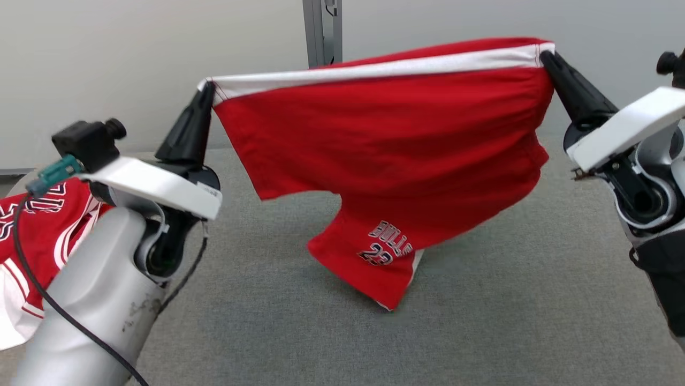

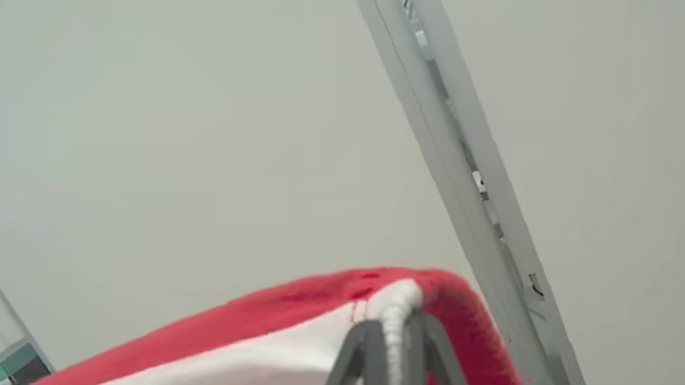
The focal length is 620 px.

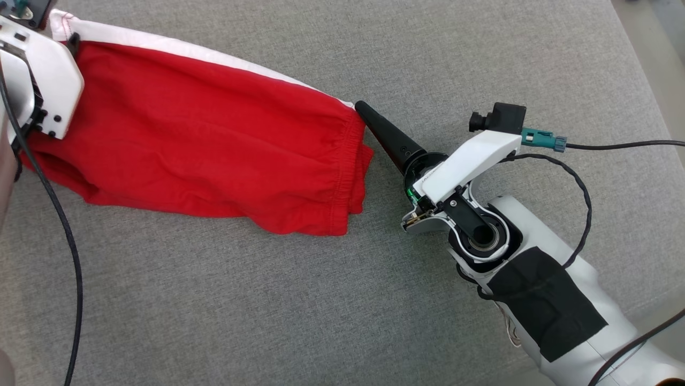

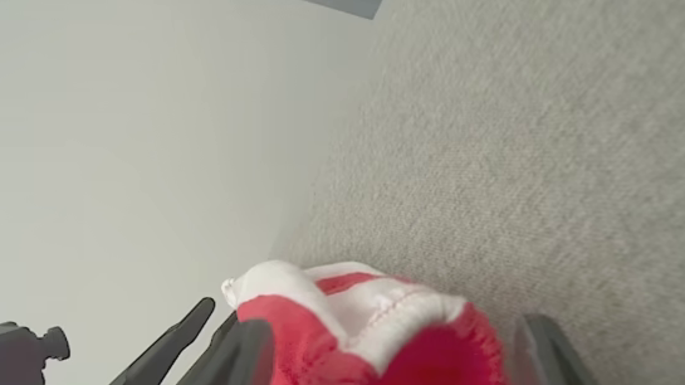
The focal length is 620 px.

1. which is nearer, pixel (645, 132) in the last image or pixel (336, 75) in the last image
pixel (645, 132) in the last image
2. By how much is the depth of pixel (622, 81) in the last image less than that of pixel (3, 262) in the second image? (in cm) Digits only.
99.1
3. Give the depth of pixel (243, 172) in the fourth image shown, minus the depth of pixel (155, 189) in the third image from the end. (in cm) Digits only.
-16.7
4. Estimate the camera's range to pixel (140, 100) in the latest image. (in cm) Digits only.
61.5
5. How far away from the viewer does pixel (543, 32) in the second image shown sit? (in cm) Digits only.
55.1
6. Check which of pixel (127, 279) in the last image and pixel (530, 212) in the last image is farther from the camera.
pixel (127, 279) in the last image
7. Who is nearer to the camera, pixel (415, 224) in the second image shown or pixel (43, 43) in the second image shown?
pixel (415, 224) in the second image shown
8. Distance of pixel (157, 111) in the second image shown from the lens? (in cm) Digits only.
80.3
